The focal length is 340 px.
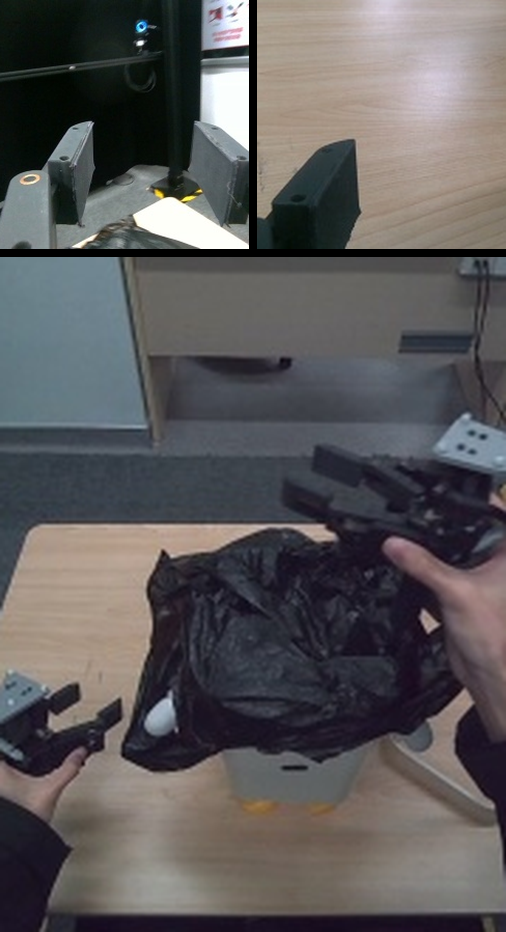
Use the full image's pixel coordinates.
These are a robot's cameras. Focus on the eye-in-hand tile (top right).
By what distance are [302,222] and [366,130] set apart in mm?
192

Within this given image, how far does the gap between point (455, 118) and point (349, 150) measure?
0.203 meters

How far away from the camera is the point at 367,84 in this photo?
30.7 centimetres

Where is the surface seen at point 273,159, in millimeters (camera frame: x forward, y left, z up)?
(232, 71, -24)

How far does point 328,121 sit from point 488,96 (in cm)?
15.4

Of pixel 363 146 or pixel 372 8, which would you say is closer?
pixel 363 146

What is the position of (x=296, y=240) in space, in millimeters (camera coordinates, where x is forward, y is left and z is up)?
(72, 18, -24)

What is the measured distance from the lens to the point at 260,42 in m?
0.336

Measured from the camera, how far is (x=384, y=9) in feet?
1.401

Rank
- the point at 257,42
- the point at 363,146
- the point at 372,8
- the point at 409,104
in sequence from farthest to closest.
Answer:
1. the point at 372,8
2. the point at 257,42
3. the point at 409,104
4. the point at 363,146

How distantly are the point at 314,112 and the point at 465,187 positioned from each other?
0.129 metres

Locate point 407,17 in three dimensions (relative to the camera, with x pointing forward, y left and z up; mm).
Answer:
(419, -34, 131)

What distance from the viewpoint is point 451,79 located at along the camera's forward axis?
1.080ft

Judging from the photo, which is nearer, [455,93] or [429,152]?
[429,152]

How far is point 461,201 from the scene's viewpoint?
0.723 feet

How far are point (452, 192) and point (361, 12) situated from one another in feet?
0.875

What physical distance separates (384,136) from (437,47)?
16.1cm

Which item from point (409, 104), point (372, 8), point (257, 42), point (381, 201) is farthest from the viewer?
point (372, 8)

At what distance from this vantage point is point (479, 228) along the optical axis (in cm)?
20.7

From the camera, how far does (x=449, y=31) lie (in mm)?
407

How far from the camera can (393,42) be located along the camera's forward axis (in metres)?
0.369

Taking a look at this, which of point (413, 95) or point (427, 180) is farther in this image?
point (413, 95)

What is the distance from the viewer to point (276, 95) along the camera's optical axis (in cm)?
28.1
